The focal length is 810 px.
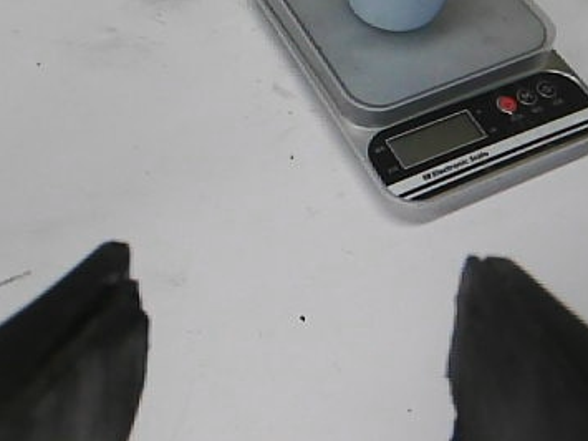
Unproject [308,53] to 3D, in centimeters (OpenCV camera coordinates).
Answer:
(0.8, -9.5, 45.7)

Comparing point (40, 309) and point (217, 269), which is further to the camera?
point (217, 269)

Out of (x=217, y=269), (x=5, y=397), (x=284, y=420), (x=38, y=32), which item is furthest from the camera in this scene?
(x=38, y=32)

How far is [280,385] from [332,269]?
0.07 m

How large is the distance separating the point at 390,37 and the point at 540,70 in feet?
0.31

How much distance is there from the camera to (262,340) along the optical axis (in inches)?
15.78

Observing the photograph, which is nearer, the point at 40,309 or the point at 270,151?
the point at 40,309

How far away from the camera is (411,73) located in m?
0.44

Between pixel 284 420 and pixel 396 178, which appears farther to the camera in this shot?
pixel 396 178

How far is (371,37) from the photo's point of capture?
1.494ft

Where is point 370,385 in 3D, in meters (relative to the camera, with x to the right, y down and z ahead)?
(0.036, 0.076, 0.392)

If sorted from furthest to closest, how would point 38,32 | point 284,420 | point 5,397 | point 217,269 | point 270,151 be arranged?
point 38,32 > point 270,151 > point 217,269 > point 284,420 > point 5,397

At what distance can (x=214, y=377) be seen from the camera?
0.39 m

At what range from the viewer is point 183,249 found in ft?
1.39

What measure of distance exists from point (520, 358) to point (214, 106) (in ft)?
1.28

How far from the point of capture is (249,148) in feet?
1.50

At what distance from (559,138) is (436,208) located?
3.19 inches

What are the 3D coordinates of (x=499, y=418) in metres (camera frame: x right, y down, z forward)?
(0.026, 0.024, 0.105)

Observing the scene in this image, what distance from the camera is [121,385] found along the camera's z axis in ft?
0.36

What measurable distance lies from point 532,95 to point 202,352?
0.764 feet

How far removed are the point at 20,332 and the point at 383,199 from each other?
1.188 feet

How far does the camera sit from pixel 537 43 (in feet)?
1.52

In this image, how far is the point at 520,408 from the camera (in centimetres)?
9.9
